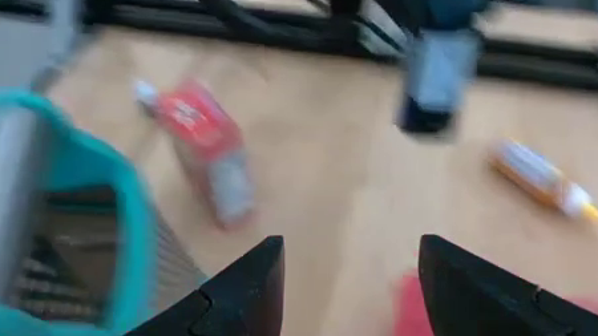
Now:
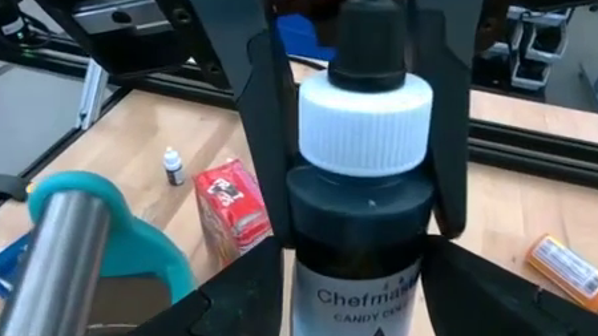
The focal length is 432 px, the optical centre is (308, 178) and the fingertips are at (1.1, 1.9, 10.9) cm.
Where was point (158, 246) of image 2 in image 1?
[103, 156]
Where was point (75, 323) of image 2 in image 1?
[25, 237]
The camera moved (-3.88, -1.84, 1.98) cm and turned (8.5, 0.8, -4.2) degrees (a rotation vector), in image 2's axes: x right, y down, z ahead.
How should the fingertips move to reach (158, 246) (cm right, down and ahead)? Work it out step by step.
Match in image 1: (103, 156)
Lens distortion: small
Corrected for the turn = (103, 156) rotated by (-8.5, -0.8, 4.2) degrees = (95, 205)
Shift in x = 95 - 158 = -63 px
Pixels from centre = 95 - 308 = -213 px
Depth = (focal length · move right - pixels from centre · move ahead) / shift = (432 · (-3.88) - (-213) · 1.98) / (-63) = (-1676.16 - (-421.74)) / (-63) = -1254.42 / (-63) = 19.9 cm
Right of the camera = (x - centre x) · depth / focal length = (158 - 308) · 19.9 / 432 = -6.9 cm
Down from the camera = (y - centre y) · depth / focal length = (246 - 178) · 19.9 / 432 = 3.1 cm
From the fingertips = (right, down, depth) - fingertips = (-6.9, 3.1, 19.9) - (1.1, 1.9, 10.9) = (-8.0, 1.2, 9.0) cm
Between the fingers? no
